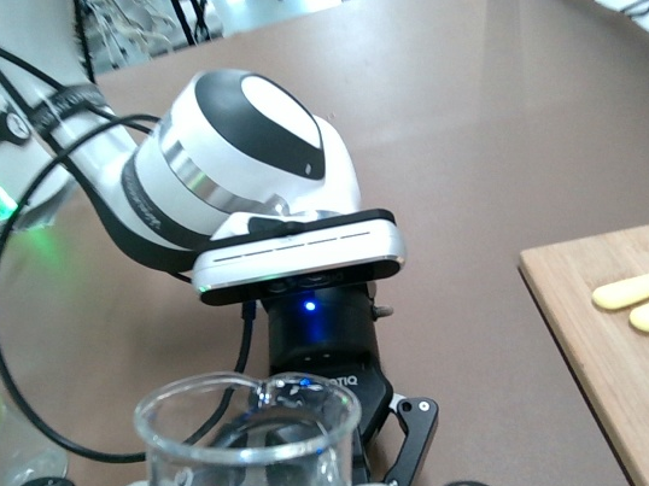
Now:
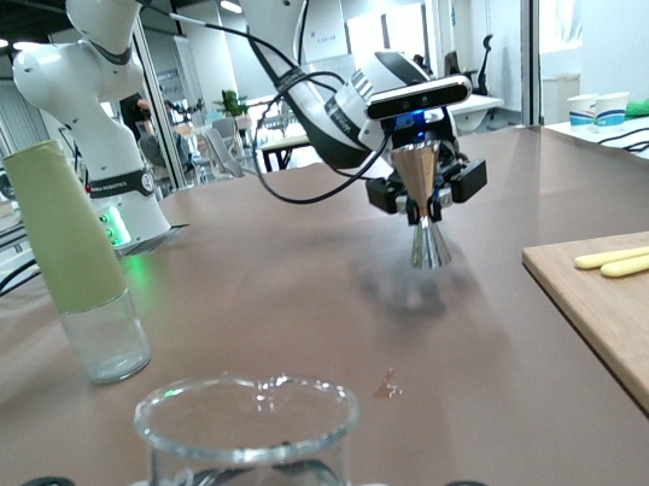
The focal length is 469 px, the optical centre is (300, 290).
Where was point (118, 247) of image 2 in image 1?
[5, 221]
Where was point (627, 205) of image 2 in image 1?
[641, 140]
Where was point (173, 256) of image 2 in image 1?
[79, 227]
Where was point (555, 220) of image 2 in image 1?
[552, 170]
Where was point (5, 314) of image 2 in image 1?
out of view
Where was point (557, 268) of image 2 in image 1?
[570, 302]
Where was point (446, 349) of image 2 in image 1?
[439, 462]
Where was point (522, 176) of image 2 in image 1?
[501, 70]
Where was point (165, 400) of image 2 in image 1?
moved
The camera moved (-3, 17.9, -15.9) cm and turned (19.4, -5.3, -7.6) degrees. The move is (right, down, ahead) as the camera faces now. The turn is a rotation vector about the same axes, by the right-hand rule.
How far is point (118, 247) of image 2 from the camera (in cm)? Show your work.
Match in image 1: (5, 221)
Lens distortion: small
With the camera's turn undone = (5, 221) rotated by (-19.4, 5.3, 7.6) degrees = (64, 347)
Shift in y = 347 - 247 = 100 px
Pixels from centre = 347 - 290 = 57 px
Depth = (focal length * move down - pixels from centre * move ahead) / shift = (469 * 17.9 - 57 * (-15.9)) / 100 = (8395.1 - (-906.3)) / 100 = 9301.4 / 100 = 93.0 cm
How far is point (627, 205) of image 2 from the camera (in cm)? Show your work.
Match in image 1: (641, 140)
Lens distortion: small
With the camera's turn undone = (641, 140) rotated by (-19.4, 5.3, 7.6) degrees = (706, 349)
Shift in y = 349 - 205 = 144 px
Pixels from centre = 349 - 290 = 59 px
Depth = (focal length * move down - pixels from centre * move ahead) / shift = (469 * 17.9 - 59 * (-15.9)) / 144 = (8395.1 - (-938.1)) / 144 = 9333.2 / 144 = 64.8 cm
